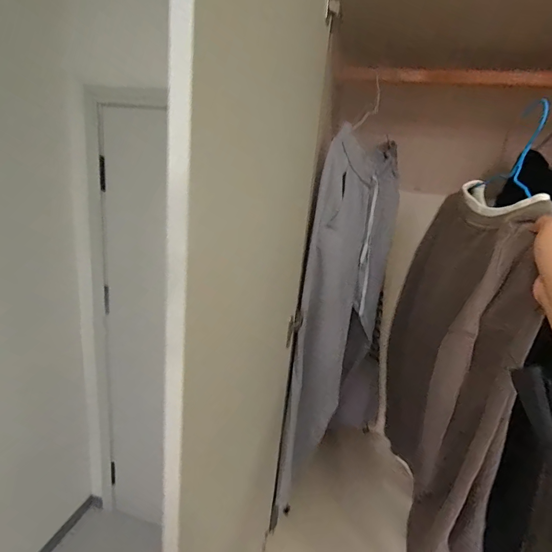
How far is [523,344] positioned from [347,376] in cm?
71.2

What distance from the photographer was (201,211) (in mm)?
430

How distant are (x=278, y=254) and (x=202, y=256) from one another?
0.135 metres

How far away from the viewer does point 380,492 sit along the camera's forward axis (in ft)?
3.654

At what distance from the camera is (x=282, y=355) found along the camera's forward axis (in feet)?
1.988

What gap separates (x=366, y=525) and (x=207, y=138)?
51.74 inches

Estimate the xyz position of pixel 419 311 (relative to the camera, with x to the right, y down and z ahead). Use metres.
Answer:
(0.306, 0.075, 0.691)

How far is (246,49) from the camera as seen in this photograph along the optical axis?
0.351 m

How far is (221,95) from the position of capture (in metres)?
0.360

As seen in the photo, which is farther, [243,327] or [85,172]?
[85,172]

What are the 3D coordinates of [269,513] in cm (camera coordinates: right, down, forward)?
(-1.6, 54.9, 74.8)

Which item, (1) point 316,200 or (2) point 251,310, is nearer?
(2) point 251,310

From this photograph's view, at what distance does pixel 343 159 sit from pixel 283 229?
9.69 inches

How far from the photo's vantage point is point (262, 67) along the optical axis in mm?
382

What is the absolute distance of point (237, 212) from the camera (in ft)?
1.551

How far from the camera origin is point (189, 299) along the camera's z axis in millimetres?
490

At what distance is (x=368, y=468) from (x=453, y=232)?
0.937m

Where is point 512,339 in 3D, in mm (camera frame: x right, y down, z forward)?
(301, 81, 413)

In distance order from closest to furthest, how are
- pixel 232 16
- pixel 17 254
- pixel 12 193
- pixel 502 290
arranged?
pixel 232 16 → pixel 502 290 → pixel 12 193 → pixel 17 254

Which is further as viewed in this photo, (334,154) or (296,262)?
(334,154)

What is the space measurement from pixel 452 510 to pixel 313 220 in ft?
1.806

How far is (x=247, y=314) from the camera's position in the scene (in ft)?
1.830

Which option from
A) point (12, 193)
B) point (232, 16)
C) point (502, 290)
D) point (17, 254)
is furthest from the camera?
point (17, 254)
